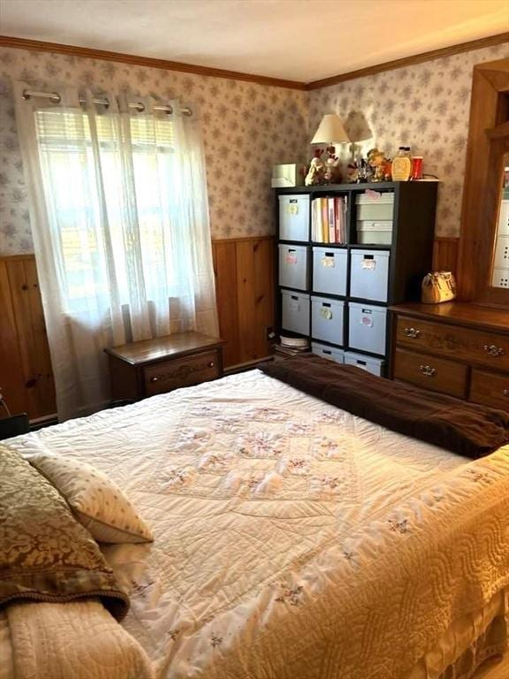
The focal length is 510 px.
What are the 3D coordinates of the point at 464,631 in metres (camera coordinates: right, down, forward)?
(0.60, 0.84, 1.46)

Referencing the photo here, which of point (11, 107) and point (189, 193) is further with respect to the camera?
point (189, 193)

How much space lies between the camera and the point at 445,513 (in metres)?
1.42

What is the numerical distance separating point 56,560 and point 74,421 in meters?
1.04

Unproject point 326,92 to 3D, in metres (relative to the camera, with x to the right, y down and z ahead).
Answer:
(0.56, -1.92, 3.96)

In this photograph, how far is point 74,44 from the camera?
295 cm

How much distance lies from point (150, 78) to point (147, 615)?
322 cm

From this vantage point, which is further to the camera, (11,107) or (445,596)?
(11,107)

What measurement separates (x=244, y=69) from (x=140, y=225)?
4.44 feet

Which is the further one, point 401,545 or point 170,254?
point 170,254

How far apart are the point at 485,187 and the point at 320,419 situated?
1987mm

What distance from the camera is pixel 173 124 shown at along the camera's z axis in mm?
3393

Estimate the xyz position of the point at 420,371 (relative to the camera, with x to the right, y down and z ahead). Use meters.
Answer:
(1.02, 0.20, 3.14)

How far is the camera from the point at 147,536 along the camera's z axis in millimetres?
1376

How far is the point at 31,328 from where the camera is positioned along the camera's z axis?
123 inches

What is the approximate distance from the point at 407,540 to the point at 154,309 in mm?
2578

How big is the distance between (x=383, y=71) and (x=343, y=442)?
2.82m

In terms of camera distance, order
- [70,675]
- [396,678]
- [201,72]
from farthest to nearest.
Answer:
[201,72] → [396,678] → [70,675]

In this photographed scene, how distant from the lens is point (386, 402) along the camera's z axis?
204 cm

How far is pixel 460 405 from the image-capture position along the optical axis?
2004mm

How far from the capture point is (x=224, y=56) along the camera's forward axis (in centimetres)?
324

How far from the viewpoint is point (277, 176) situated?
396 cm

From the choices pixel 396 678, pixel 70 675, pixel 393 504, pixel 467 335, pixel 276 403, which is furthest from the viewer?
pixel 467 335
